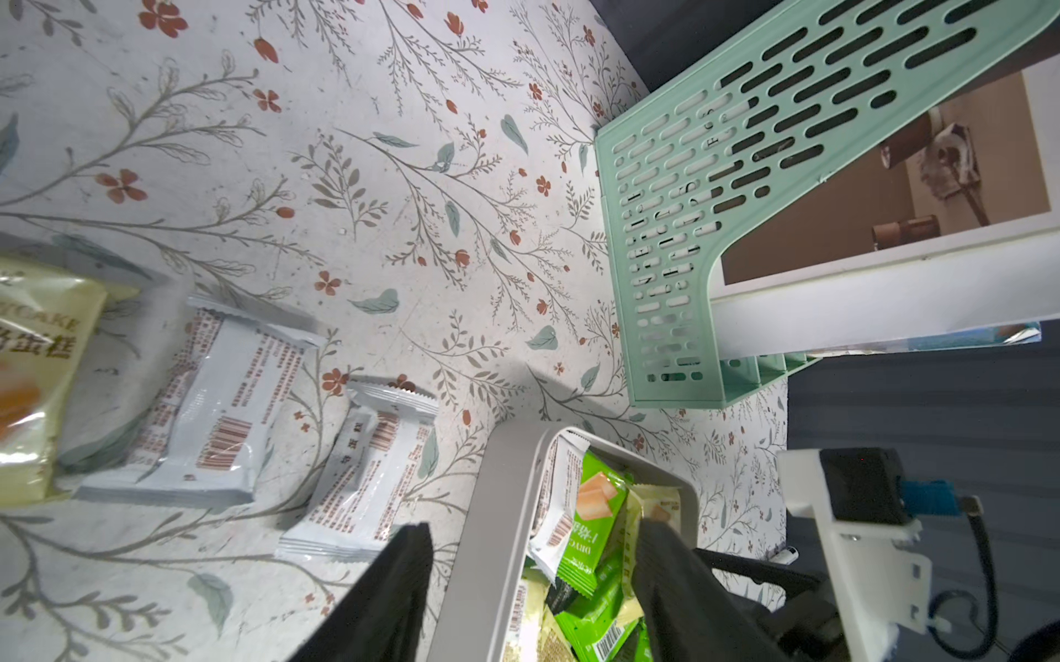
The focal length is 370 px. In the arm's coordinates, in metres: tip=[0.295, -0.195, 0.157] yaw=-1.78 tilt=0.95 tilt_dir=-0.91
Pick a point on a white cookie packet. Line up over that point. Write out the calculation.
White cookie packet: pixel (388, 426)
Going straight down, the gripper lands at: (366, 480)
Error right in the image ≈ 0.008 m
Error up in the image ≈ 0.023 m
Image right, in the arm's axes = (cos(yaw), sin(yaw)) = (cos(-1.78), sin(-1.78)) = (-0.208, -0.978)
Image up, in the arm's axes = (-sin(yaw), cos(yaw)) = (0.978, -0.208)
Move = error right × image right + error up × image up = 0.008 × (-0.208, -0.978) + 0.023 × (0.978, -0.208) = (0.021, -0.013) m
New position = tip + move = (0.295, -0.195) + (0.021, -0.013) = (0.316, -0.208) m
Length of the move = √(0.021² + (-0.013)²) = 0.025 m
Lined up before the move (within 0.02 m)? 0.025 ≥ 0.02, so no
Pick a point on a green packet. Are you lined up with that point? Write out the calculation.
Green packet: pixel (602, 492)
Going straight down, the gripper lands at: (366, 480)
Error right in the image ≈ 0.158 m
Error up in the image ≈ -0.023 m
Image right, in the arm's axes = (cos(yaw), sin(yaw)) = (cos(-1.78), sin(-1.78)) = (-0.208, -0.978)
Image up, in the arm's axes = (-sin(yaw), cos(yaw)) = (0.978, -0.208)
Move = error right × image right + error up × image up = 0.158 × (-0.208, -0.978) + (-0.023) × (0.978, -0.208) = (-0.055, -0.150) m
New position = tip + move = (0.295, -0.195) + (-0.055, -0.150) = (0.240, -0.345) m
Length of the move = √((-0.055)² + (-0.150)²) = 0.160 m
Lined up (within 0.02 m)? 0.160 ≥ 0.02, so no
